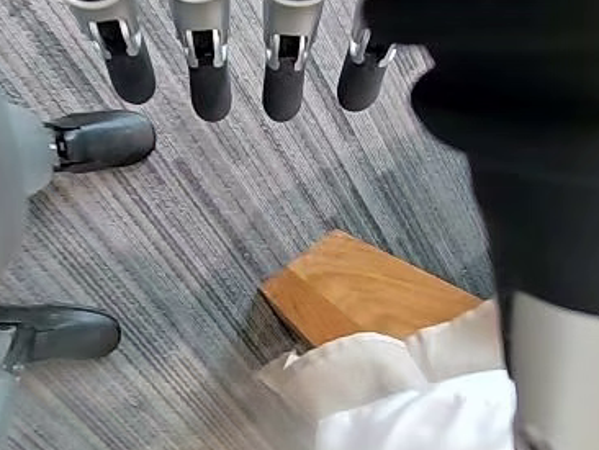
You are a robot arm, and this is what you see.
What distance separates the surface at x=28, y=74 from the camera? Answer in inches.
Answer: Approx. 19.4 inches.
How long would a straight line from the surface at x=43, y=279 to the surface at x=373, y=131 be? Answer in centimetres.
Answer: Approx. 43.3 centimetres.
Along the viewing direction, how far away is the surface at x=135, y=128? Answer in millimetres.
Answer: Approx. 525 millimetres.
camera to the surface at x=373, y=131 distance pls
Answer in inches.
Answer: Approx. 26.0 inches.
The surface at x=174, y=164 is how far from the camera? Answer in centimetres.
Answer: Approx. 57.3 centimetres.
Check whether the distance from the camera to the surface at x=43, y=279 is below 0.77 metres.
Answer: Yes.
